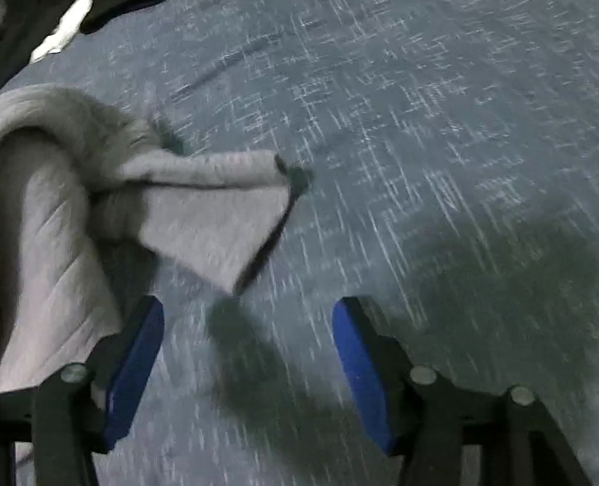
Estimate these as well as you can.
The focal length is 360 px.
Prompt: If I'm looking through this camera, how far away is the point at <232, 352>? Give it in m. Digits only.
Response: 0.137

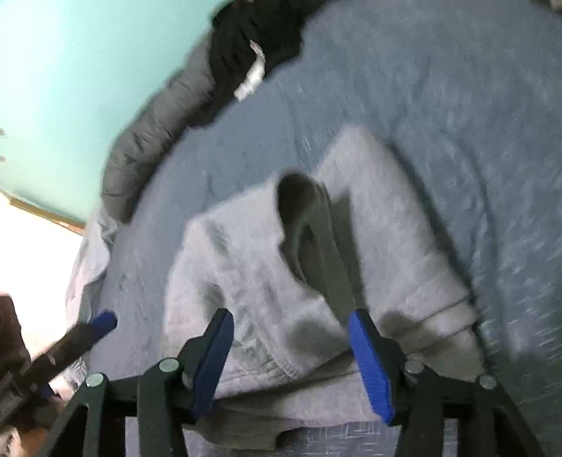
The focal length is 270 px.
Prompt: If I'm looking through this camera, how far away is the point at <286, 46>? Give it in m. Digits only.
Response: 0.551

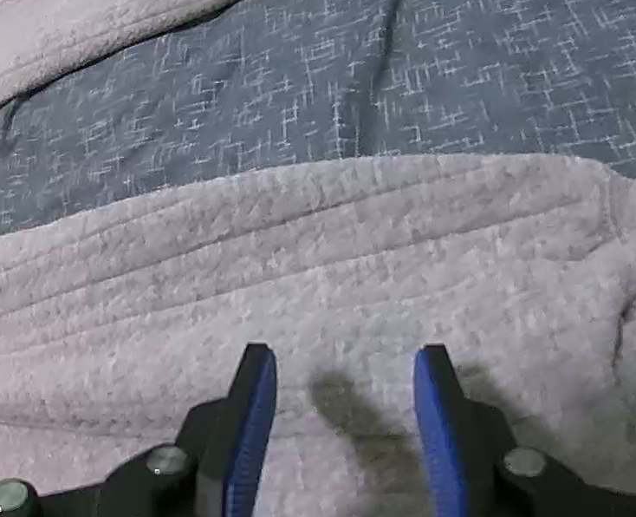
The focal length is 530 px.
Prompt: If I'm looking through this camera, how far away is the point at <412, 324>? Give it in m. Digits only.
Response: 0.153

